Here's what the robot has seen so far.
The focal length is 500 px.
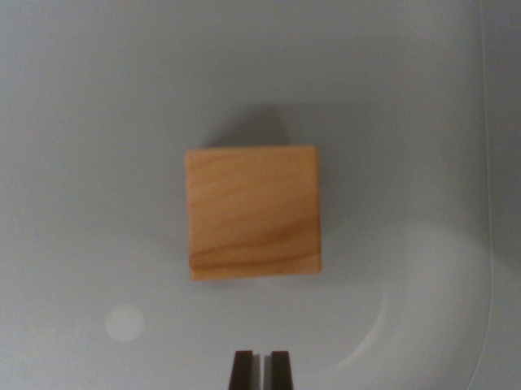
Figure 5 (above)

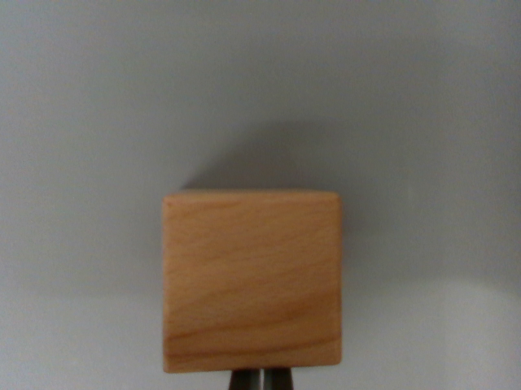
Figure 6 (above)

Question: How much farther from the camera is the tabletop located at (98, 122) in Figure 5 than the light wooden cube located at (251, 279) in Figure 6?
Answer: 3.3 inches

